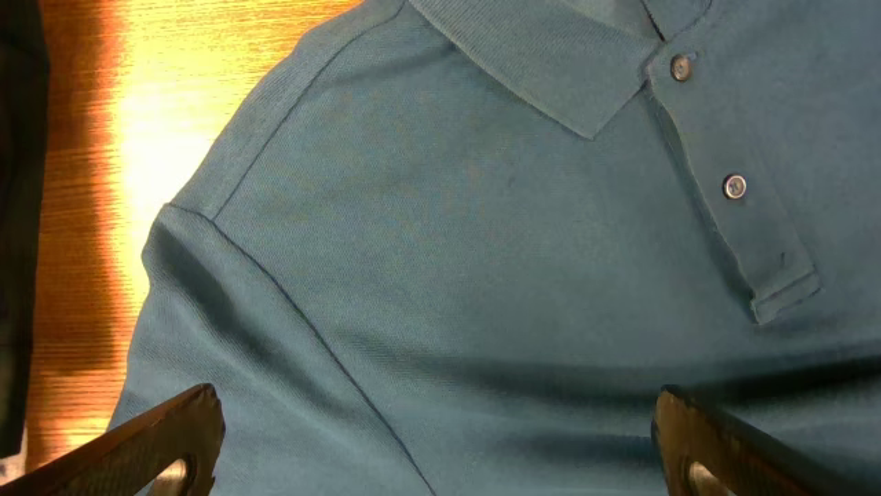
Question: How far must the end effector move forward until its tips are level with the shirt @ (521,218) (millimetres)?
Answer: 121 millimetres.

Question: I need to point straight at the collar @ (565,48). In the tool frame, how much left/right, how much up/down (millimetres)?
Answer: 57 millimetres to the right, then 65 millimetres up.

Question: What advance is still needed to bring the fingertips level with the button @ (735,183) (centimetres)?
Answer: 11.6 centimetres.

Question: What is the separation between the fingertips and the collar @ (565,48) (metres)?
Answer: 0.174 metres.

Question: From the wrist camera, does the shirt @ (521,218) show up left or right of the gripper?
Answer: Right.

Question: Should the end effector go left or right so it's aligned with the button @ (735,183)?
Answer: Right.

